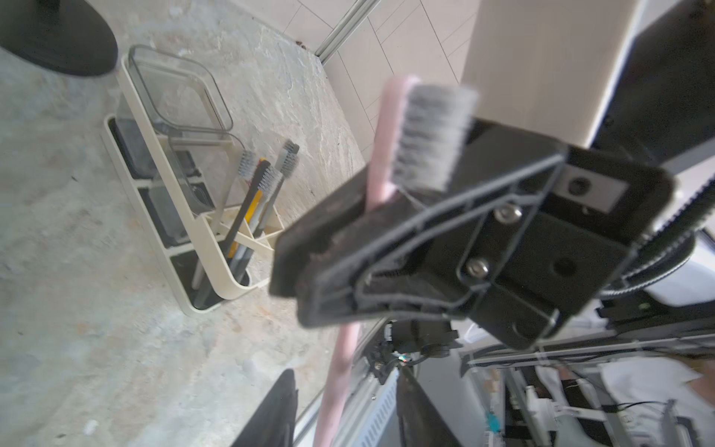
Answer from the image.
To line up with the black round-based stand seen at (58, 38), the gripper must shift left.
For the arm to point straight at the black round-based stand seen at (58, 38), its up/down shift in the gripper's own frame is 0.142 m up.
